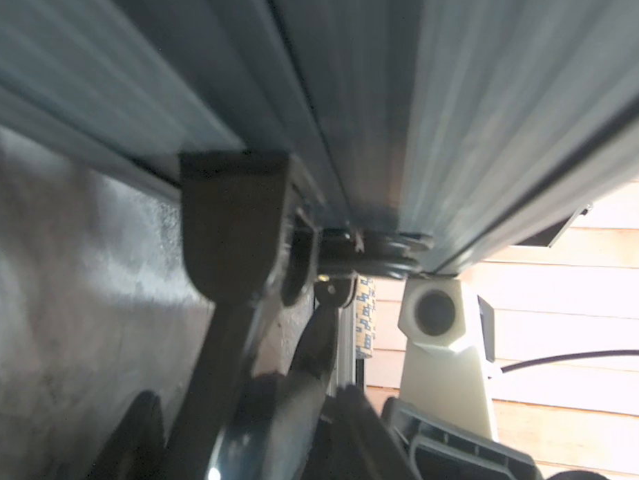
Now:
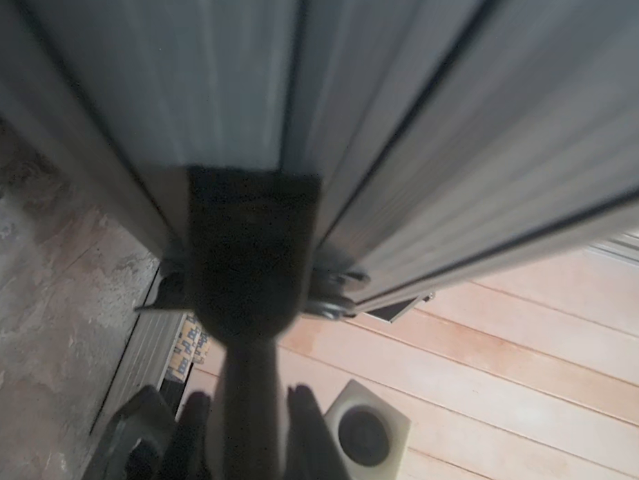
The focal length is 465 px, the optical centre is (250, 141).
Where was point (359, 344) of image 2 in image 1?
[514, 279]
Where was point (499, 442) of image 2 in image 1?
out of view
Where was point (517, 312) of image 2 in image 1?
out of view
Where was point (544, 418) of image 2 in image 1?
out of view
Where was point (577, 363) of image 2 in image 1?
out of view
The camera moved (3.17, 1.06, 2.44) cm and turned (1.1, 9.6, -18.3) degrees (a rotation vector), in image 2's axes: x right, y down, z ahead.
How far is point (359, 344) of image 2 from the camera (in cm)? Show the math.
Same point in image 1: (514, 279)
Lens distortion: small, but non-square pixels can throw off triangulation
Depth ≈ 73.1 cm
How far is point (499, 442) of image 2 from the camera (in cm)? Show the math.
Same point in image 1: out of view, so can't triangulate
Depth ≈ 68.2 cm
